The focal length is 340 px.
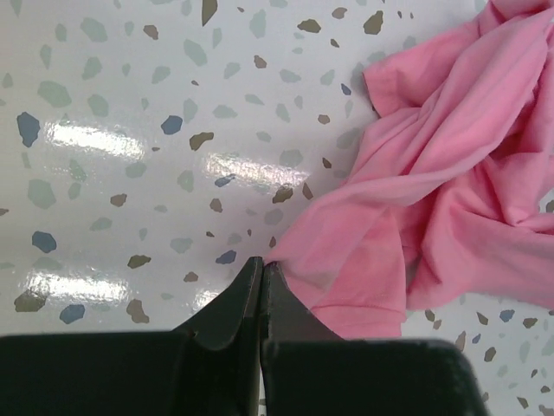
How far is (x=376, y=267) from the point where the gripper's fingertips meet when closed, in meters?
0.114

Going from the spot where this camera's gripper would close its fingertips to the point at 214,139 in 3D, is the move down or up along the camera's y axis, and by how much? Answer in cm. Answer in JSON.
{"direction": "up", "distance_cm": 7.6}

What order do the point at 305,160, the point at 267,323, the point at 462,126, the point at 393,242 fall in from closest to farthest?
the point at 267,323, the point at 462,126, the point at 393,242, the point at 305,160

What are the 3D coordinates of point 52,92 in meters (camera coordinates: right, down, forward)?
(-0.150, -0.077, 0.218)

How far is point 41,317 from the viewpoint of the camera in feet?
0.721

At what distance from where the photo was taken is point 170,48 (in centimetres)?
23.7

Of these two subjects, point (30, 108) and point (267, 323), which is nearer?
point (267, 323)

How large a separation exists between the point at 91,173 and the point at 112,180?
0.045 ft

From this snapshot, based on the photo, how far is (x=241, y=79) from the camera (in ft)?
0.826

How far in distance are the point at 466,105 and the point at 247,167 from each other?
15.4 centimetres

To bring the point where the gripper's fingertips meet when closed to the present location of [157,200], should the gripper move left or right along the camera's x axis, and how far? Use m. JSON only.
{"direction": "left", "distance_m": 0.080}

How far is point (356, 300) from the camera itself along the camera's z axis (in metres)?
0.232

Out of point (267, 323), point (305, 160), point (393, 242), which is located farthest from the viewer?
point (305, 160)

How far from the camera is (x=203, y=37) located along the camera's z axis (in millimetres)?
243

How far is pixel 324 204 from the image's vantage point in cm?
17.9

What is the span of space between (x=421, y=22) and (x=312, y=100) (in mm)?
129

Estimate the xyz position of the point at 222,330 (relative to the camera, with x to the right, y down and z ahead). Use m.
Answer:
(-0.013, 0.027, 0.075)

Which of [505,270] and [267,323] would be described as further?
[505,270]

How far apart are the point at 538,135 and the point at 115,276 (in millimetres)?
305

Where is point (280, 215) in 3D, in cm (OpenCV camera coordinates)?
(-0.1, 0.4, 26.3)

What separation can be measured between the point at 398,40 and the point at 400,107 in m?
0.063

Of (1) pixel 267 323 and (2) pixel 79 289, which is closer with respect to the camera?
(1) pixel 267 323

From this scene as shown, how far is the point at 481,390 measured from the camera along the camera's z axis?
32.4 centimetres

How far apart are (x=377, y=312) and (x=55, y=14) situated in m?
0.290

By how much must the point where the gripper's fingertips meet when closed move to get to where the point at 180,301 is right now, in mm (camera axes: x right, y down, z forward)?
(-66, 41, 96)

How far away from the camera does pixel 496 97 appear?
0.704 feet

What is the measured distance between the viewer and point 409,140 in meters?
0.229
